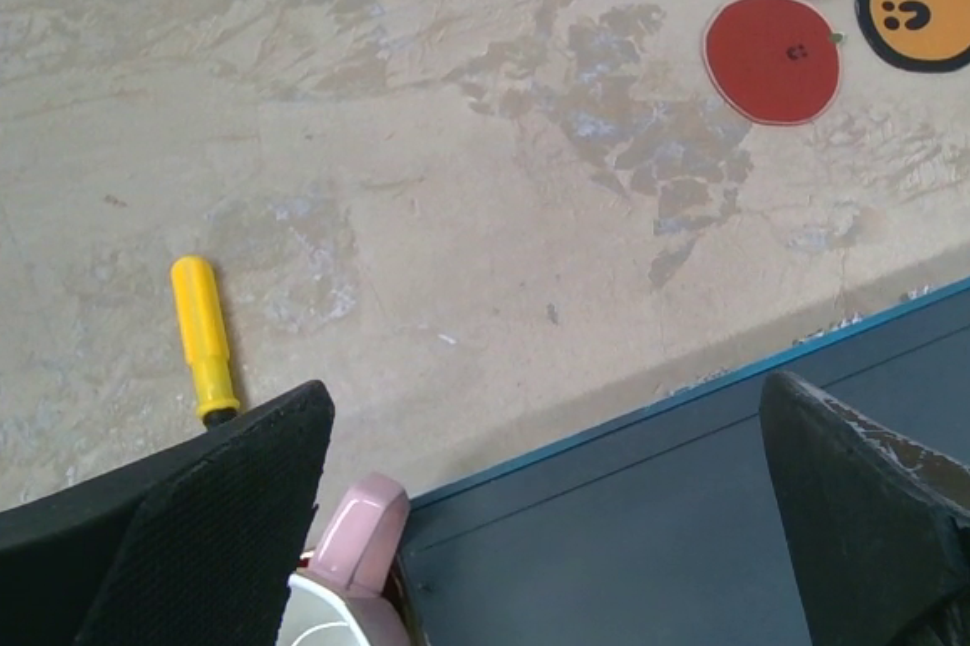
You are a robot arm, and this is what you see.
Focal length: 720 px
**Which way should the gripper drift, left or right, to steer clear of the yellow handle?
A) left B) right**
B) right

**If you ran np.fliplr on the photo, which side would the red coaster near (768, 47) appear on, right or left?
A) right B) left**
B) left

